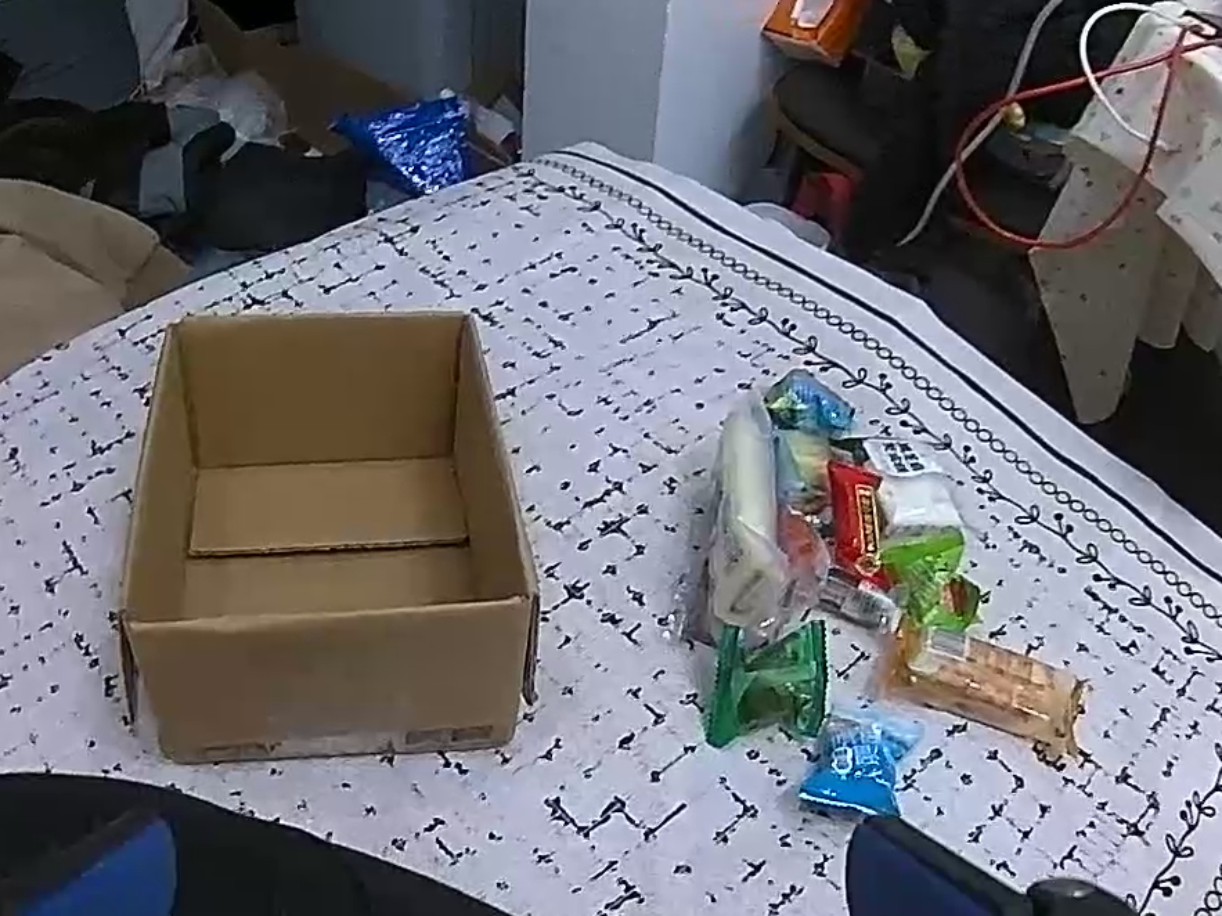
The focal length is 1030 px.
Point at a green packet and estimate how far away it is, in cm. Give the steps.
Pixel: (763, 685)
Edges: (704, 684), (827, 682)
Span in the image = sqrt((827 - 704)^2 + (684 - 682)^2) = 123 px
Real span ≈ 5.8 cm
Distance from the camera = focal length * real span / span in the image = 1030 * 5.8 / 123 = 48.6 cm
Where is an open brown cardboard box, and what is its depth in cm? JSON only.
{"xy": [323, 540], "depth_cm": 53.0}
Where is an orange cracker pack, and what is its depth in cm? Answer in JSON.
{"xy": [990, 685], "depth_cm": 45.4}
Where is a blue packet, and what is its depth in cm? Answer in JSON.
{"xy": [855, 760], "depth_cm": 43.0}
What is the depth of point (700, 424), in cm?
60.4
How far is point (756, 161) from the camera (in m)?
1.301
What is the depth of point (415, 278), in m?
0.703
